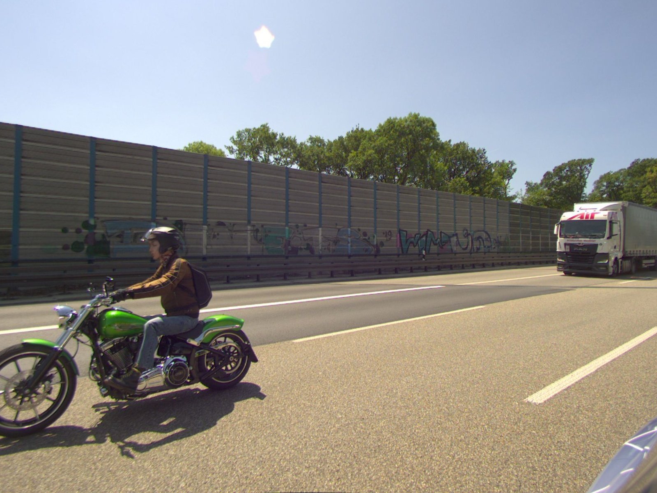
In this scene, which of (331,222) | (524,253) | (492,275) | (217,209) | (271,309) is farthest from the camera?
(524,253)

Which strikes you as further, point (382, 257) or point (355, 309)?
point (382, 257)

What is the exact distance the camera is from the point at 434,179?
62.0m

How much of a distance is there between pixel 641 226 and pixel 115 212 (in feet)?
91.9

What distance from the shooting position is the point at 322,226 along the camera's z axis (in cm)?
1994

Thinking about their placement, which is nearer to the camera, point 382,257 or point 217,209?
point 217,209

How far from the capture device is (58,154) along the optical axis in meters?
12.5

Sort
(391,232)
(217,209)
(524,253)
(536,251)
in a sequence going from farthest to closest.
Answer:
1. (536,251)
2. (524,253)
3. (391,232)
4. (217,209)

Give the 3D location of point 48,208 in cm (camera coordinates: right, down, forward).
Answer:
(-870, -112, 1227)

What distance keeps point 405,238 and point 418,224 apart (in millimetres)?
1486

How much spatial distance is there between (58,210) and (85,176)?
1346 mm

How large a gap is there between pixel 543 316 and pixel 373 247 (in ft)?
44.9

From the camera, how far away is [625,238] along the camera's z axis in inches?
897

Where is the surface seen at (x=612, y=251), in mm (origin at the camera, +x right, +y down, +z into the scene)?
(14478, 227, 21527)

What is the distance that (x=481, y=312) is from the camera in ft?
30.3

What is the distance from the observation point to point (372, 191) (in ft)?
73.5

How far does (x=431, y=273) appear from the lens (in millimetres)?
22476

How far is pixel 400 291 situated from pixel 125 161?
10.3m

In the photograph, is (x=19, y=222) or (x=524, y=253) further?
(x=524, y=253)

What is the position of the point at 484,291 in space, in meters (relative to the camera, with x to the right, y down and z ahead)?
(5.19, 1.44, 13.81)

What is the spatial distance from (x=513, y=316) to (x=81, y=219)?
1277 cm

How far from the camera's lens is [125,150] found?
13.8m

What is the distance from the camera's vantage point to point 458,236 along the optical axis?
28.0 m
